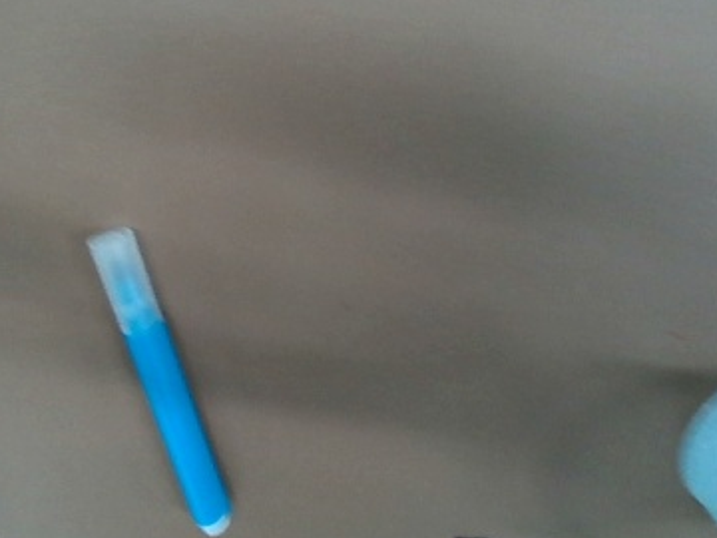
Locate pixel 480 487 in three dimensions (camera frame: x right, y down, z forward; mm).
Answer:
(51, 91, 326)

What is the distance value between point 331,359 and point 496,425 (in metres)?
0.07

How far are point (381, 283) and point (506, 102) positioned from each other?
75 millimetres

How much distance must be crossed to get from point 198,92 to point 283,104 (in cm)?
2.8

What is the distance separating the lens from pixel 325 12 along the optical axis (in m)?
0.24

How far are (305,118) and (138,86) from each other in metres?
0.05

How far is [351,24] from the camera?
0.788ft

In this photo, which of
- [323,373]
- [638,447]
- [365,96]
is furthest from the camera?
[638,447]

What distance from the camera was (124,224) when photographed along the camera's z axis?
0.26m

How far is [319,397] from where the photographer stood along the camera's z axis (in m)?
0.30

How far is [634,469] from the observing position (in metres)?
0.33

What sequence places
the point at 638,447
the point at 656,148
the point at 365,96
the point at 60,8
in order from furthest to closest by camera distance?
the point at 638,447, the point at 656,148, the point at 365,96, the point at 60,8

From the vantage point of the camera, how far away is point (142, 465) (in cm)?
30.1

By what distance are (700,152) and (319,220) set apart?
0.13m

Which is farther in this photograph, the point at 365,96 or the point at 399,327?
the point at 399,327

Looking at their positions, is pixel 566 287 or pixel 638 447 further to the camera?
pixel 638 447

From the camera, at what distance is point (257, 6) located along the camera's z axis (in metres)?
0.23

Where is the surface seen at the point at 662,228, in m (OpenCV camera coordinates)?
(0.107, -0.015, 0.285)

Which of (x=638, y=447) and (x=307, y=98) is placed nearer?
(x=307, y=98)

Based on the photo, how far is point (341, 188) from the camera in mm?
263

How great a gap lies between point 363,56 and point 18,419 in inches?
7.33

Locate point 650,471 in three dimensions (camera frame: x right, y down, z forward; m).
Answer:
(0.121, 0.085, 0.333)

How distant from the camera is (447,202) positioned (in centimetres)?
27.0
